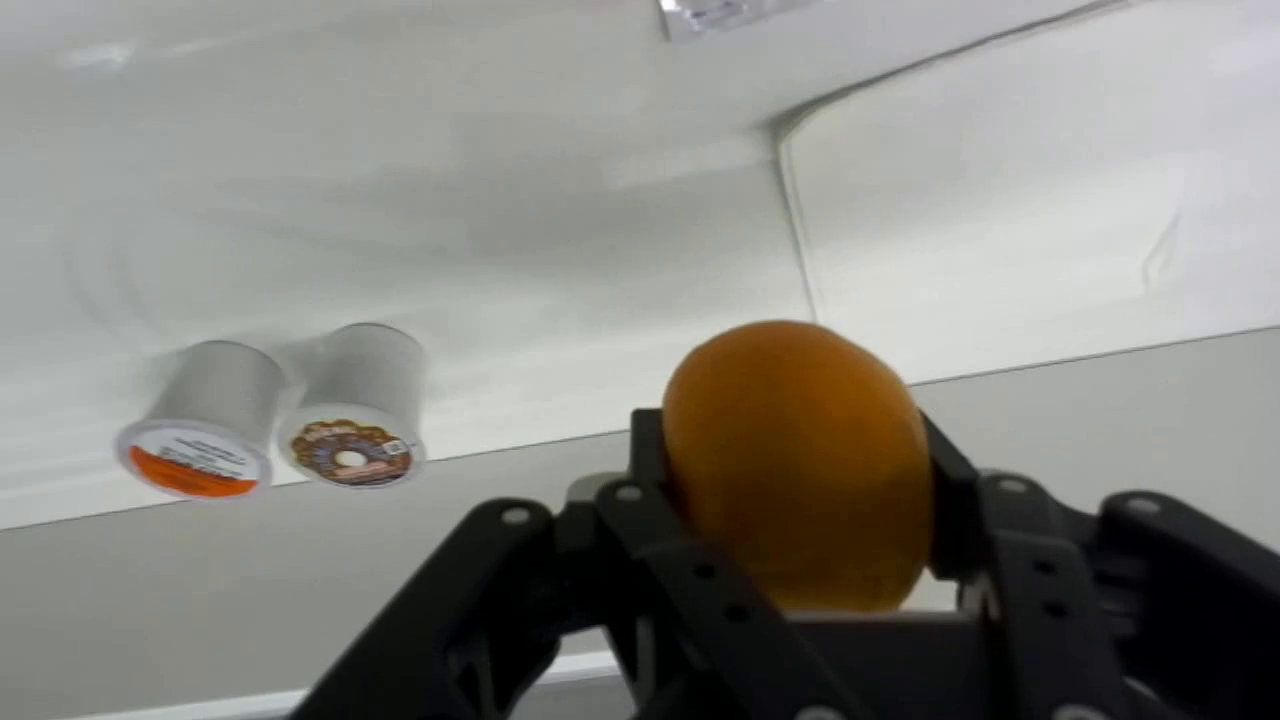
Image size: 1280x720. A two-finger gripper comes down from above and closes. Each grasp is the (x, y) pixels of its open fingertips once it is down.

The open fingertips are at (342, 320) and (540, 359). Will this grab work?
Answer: No

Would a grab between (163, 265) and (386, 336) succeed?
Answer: No

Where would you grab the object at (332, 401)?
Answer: [[271, 352], [466, 390]]

